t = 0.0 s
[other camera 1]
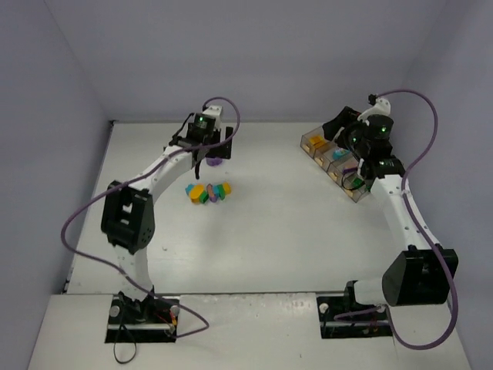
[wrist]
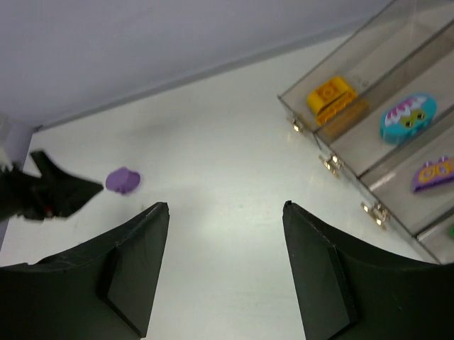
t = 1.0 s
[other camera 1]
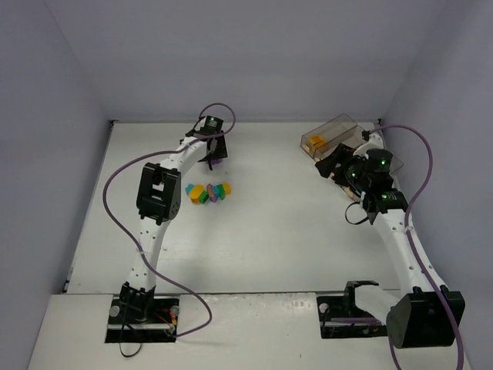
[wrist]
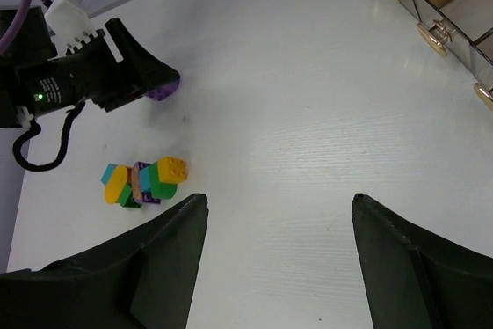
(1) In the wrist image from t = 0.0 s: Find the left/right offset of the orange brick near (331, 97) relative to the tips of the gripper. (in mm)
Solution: 151 millimetres right.
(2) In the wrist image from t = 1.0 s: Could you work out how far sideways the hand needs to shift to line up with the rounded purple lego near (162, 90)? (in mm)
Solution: 178 millimetres left.
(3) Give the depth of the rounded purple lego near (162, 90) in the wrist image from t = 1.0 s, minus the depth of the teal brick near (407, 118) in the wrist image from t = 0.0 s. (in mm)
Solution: 192 millimetres.
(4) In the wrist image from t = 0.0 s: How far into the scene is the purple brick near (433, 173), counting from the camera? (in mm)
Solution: Around 303 millimetres.
